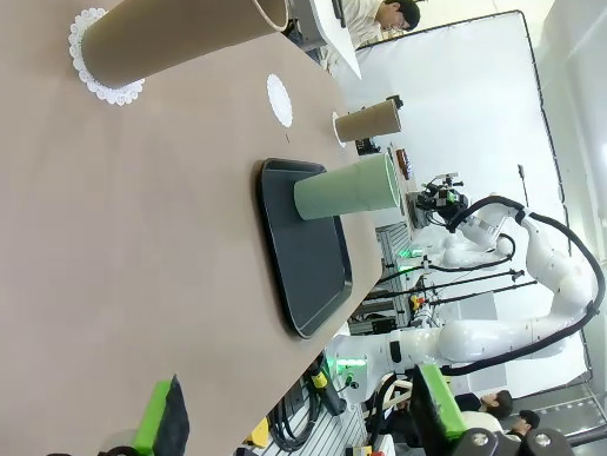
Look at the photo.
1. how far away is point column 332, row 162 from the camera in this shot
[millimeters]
1007mm
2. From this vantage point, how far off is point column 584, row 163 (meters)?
3.411m
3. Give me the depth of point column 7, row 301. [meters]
0.208m
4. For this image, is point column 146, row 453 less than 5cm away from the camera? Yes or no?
no
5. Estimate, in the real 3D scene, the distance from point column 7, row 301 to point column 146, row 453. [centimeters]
17.7cm
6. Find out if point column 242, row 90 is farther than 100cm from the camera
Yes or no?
no
